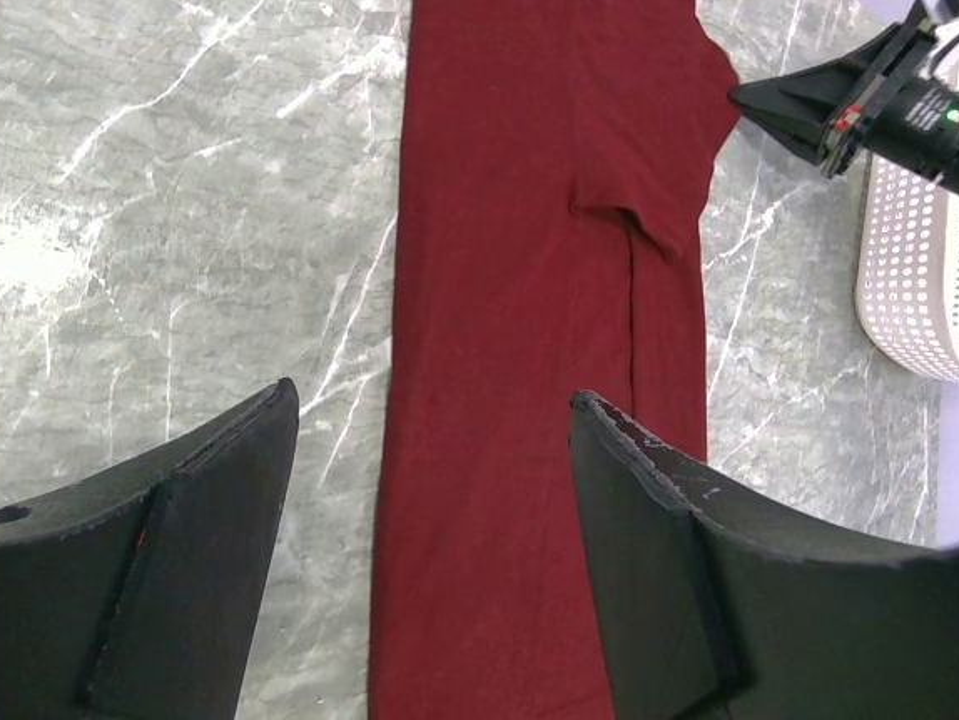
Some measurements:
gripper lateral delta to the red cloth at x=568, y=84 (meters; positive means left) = -0.07
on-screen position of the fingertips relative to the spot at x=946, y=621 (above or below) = above
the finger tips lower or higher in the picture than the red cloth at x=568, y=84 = lower
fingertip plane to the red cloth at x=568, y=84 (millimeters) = 305
